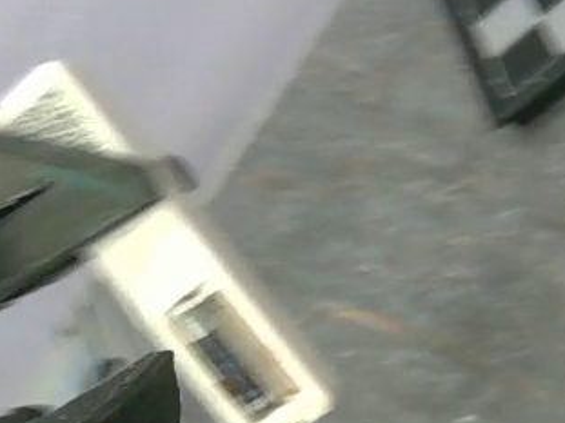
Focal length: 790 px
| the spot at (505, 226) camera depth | 41.7 cm |
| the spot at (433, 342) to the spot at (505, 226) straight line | 7.5 cm |
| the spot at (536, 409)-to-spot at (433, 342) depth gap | 6.8 cm |
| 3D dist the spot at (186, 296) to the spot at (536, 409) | 18.6 cm |
